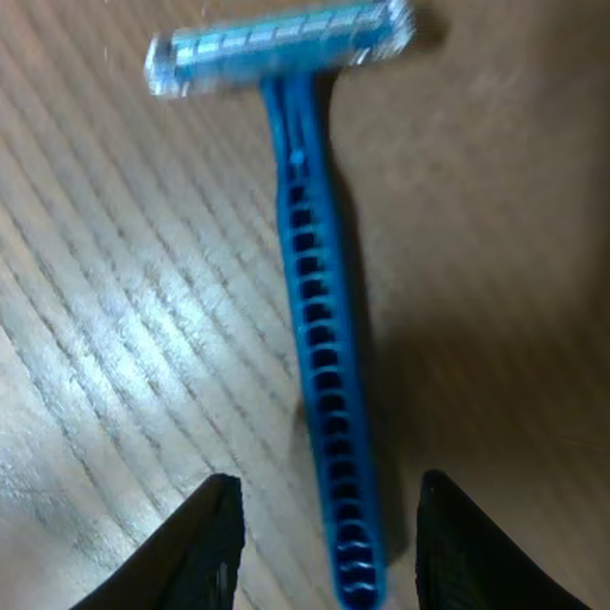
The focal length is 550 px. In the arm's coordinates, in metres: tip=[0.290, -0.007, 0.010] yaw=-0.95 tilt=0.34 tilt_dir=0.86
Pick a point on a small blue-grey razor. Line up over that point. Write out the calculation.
Small blue-grey razor: pixel (270, 51)
Spot straight below the gripper: (316, 462)
Offset right in the picture ≈ -0.010 m
Offset up in the picture ≈ 0.079 m
Picture right, in the arm's axes = (cos(yaw), sin(yaw)) = (cos(-0.95), sin(-0.95)) = (0.582, -0.813)
Picture up, in the arm's axes = (-sin(yaw), cos(yaw)) = (0.813, 0.582)
Move = offset right · picture right + offset up · picture up = -0.010 · (0.582, -0.813) + 0.079 · (0.813, 0.582) = (0.058, 0.054) m
Target = tip + move = (0.290, -0.007) + (0.058, 0.054) = (0.348, 0.047) m
Distance to move = √(0.058² + 0.054²) = 0.079 m
Lined up before the move (within 0.02 m)? 0.079 ≥ 0.02, so no
